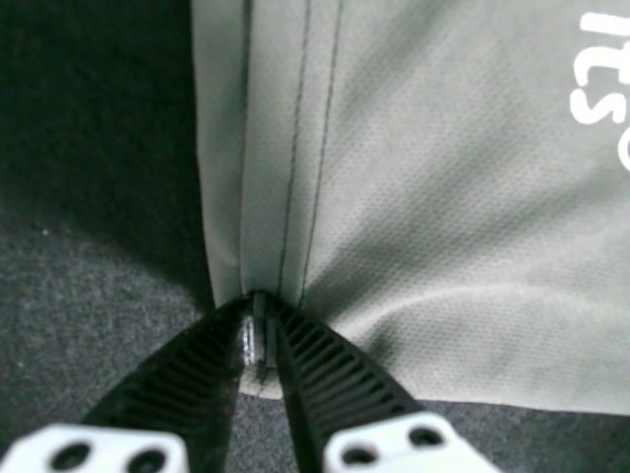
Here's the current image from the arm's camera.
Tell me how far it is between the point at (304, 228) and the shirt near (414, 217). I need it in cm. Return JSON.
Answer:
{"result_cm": 3.1}
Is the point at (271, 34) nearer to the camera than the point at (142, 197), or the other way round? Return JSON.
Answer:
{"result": "point at (271, 34)"}
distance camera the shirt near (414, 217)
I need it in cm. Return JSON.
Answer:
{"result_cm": 12.3}
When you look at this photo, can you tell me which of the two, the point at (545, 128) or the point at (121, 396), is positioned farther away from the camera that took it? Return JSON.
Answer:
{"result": "point at (545, 128)"}
